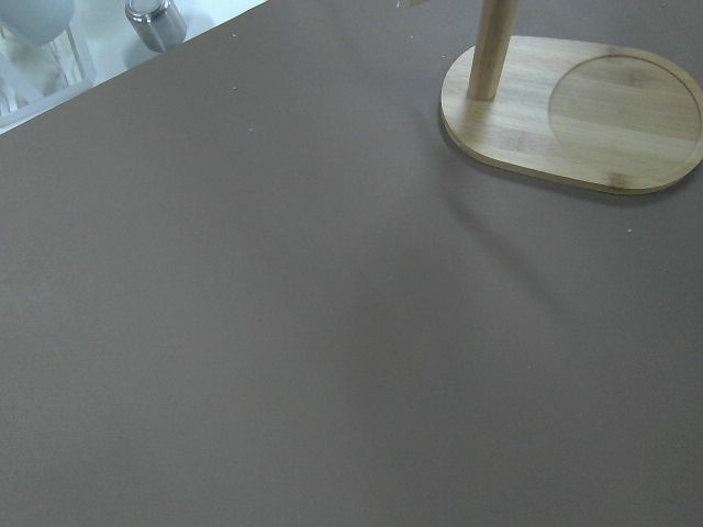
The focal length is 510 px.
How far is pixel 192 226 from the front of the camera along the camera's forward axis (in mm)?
434

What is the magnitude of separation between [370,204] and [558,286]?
160 mm

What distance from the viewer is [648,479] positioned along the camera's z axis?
0.34 m

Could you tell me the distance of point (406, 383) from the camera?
0.37m

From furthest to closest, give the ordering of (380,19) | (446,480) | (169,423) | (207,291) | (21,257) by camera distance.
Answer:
(380,19) → (21,257) → (207,291) → (169,423) → (446,480)

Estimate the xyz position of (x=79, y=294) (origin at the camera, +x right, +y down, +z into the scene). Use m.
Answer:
(-0.226, 0.023, 0.423)

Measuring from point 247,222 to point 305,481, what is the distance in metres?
0.21

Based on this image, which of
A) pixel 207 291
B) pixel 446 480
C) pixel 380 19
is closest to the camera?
pixel 446 480

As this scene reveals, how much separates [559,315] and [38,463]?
0.40 meters

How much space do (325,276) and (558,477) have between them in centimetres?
21.9

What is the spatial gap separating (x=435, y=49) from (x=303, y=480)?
38.3 centimetres

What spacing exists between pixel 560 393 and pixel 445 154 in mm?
210

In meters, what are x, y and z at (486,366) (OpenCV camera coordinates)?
(0.098, 0.073, 0.372)

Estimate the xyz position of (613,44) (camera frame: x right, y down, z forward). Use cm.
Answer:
(23.2, -19.8, 45.3)

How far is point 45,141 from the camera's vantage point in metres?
0.48

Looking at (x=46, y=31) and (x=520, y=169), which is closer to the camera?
(x=520, y=169)

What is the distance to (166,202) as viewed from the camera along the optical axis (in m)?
0.44

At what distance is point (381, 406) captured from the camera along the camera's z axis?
37.0 centimetres

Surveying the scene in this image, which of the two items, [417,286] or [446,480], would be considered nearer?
[446,480]

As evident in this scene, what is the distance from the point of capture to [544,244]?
1.308 feet

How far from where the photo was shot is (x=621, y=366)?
364 mm

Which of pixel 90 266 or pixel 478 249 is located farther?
pixel 90 266

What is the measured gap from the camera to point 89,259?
433mm
